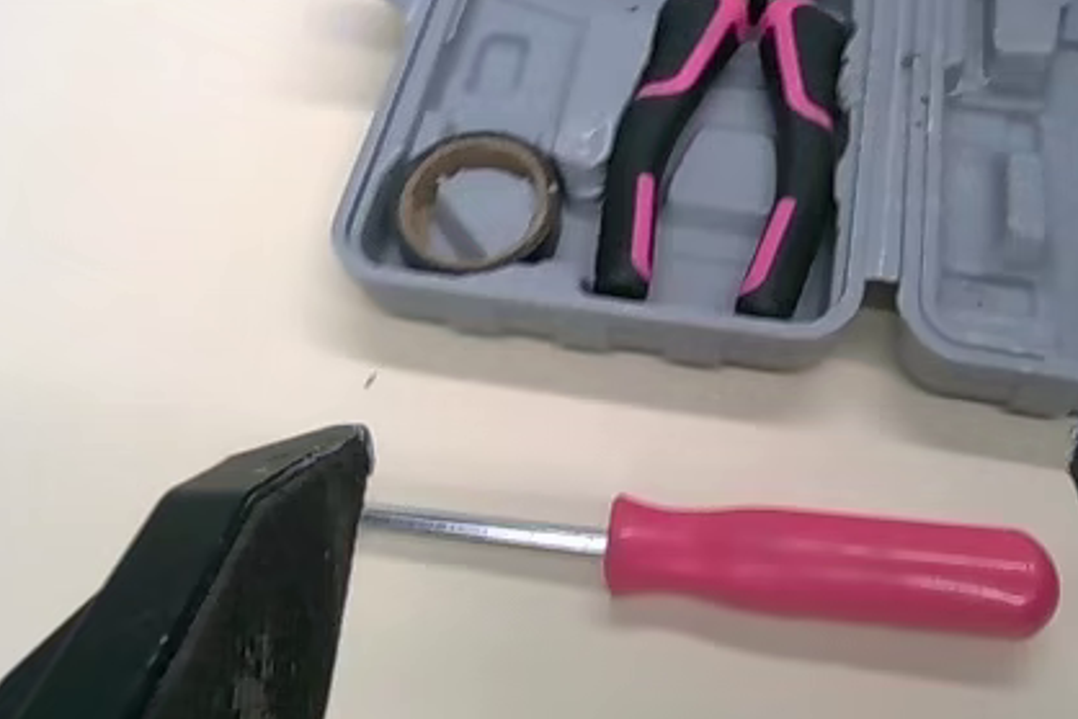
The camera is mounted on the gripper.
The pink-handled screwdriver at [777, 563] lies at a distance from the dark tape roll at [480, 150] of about 12.3 centimeters.
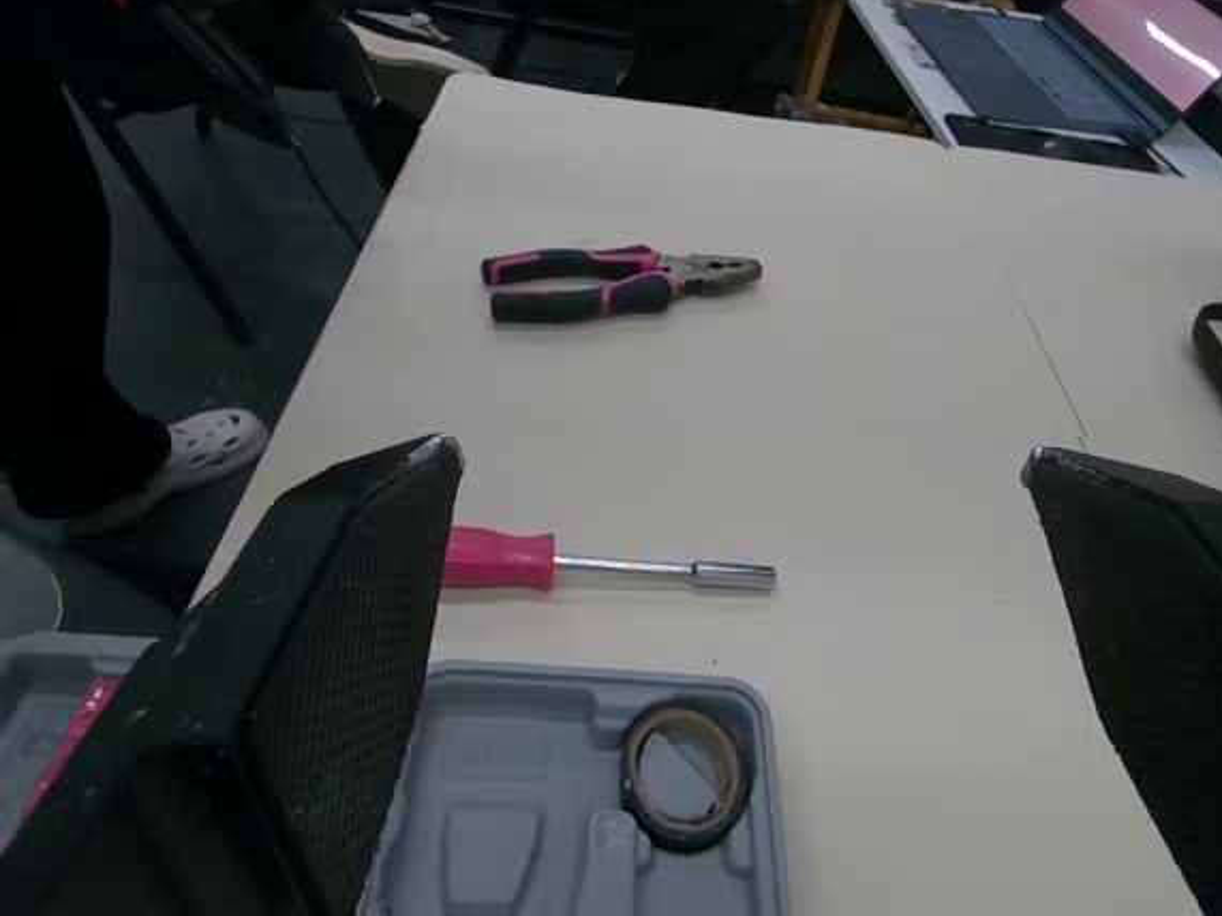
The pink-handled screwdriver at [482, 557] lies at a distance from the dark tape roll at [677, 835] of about 12.0 centimeters.
